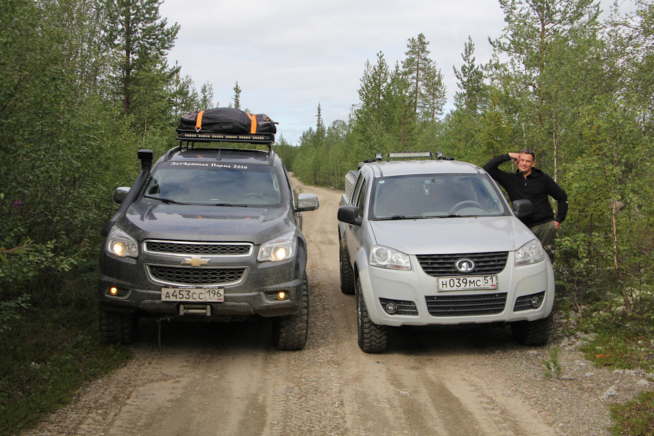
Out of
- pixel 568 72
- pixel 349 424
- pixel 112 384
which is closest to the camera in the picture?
pixel 349 424

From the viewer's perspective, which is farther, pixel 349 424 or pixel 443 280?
pixel 443 280

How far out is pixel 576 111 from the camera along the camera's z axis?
739 centimetres

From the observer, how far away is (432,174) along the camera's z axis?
7.36 m

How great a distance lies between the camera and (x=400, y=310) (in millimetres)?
5777

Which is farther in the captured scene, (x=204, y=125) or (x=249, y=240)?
(x=204, y=125)

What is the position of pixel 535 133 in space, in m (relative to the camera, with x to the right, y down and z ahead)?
(6.39, -2.60, 17.52)

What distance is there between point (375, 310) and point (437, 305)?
0.63 m

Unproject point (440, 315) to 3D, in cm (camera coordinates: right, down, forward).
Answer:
(114, 98, 573)

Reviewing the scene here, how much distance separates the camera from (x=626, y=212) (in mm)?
6414

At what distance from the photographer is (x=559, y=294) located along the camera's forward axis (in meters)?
7.64

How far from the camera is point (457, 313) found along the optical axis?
18.8 feet

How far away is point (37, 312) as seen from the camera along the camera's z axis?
688 centimetres

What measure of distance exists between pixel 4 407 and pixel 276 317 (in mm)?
2615

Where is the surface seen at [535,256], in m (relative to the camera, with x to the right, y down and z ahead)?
(2.19, 0.40, 5.98)

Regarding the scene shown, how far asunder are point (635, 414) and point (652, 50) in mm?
17564

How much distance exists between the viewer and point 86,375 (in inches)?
205

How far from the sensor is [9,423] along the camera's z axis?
4.05m

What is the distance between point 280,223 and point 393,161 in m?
3.10

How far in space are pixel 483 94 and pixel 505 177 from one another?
85.9 feet

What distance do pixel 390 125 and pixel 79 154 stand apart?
41214 millimetres

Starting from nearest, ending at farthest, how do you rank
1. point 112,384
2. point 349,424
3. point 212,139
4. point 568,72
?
1. point 349,424
2. point 112,384
3. point 212,139
4. point 568,72

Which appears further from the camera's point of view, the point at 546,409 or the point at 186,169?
the point at 186,169
